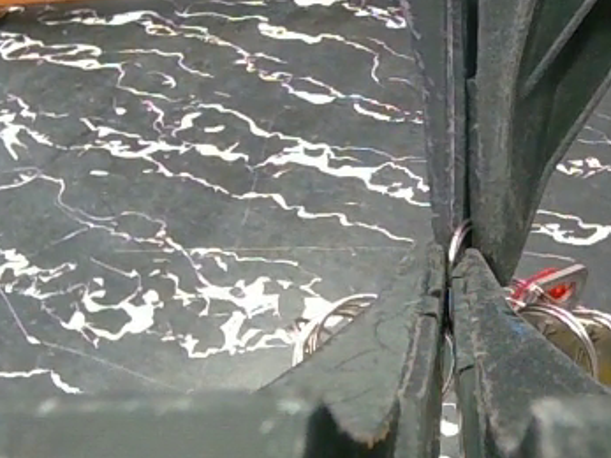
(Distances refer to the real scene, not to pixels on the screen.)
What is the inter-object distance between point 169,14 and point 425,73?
0.48 m

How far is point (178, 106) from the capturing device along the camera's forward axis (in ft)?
1.64

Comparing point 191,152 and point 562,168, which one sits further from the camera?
point 191,152

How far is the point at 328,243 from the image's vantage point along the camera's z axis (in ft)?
1.29

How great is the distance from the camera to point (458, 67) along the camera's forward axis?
5.49 inches

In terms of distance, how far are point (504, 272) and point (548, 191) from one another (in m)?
0.28

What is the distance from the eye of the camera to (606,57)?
0.544 ft

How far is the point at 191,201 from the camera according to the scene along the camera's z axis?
0.43 m

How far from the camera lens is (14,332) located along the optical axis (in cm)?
38.8

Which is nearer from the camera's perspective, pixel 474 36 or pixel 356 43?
pixel 474 36

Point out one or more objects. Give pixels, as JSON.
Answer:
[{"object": "red key cap", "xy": [548, 280]}, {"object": "thin silver keyring", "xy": [458, 243]}]

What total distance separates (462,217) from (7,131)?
0.42 m

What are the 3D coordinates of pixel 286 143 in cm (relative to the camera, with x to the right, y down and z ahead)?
(-0.9, -5.1, 45.7)

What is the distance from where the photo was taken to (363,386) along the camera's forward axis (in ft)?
0.27

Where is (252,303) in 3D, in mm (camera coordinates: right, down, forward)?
(-22, 35, 375)

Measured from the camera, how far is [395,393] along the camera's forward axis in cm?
8.0

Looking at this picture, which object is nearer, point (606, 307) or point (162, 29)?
point (606, 307)
